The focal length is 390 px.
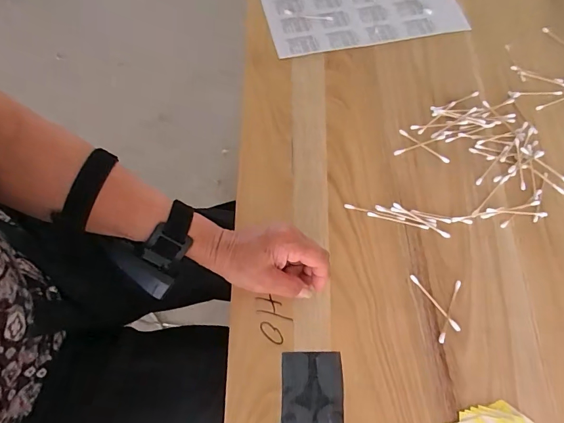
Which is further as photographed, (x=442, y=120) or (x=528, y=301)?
(x=442, y=120)

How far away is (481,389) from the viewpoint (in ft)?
1.246

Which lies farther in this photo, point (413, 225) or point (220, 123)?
point (220, 123)

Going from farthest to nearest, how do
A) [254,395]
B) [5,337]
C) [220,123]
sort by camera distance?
[220,123] > [254,395] > [5,337]

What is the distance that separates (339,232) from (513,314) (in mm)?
205

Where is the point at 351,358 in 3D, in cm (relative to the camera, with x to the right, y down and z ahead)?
(7.0, 14.8, 38.7)

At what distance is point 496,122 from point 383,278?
0.259 metres

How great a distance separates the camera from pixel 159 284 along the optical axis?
38.4 centimetres

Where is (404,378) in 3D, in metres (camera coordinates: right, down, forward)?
(0.121, 0.166, 0.382)

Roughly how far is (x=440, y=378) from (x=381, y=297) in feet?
0.309

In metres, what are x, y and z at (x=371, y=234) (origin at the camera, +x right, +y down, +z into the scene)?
(0.103, 0.027, 0.442)

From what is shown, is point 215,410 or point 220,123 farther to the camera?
point 220,123

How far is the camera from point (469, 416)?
367 millimetres

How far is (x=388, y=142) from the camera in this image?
0.482m

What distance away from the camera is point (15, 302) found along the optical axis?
0.264 metres

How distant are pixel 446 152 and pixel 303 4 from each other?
0.304 m

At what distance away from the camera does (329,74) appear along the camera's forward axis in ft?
1.692

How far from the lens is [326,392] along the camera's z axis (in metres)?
0.375

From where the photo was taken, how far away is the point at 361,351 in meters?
0.391

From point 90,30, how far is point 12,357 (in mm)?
1394

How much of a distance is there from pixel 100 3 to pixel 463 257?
4.734 ft

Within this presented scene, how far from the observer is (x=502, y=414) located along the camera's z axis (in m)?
0.369

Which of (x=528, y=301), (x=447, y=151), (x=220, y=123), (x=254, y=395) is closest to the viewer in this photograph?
(x=254, y=395)
